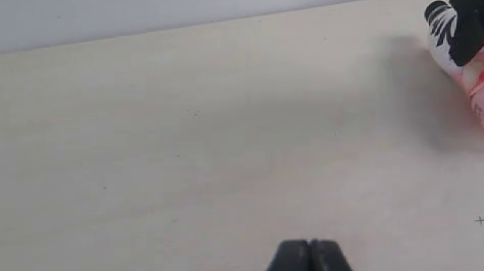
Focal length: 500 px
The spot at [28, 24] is 1.2 inches above the table.
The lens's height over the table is 13.7 inches.
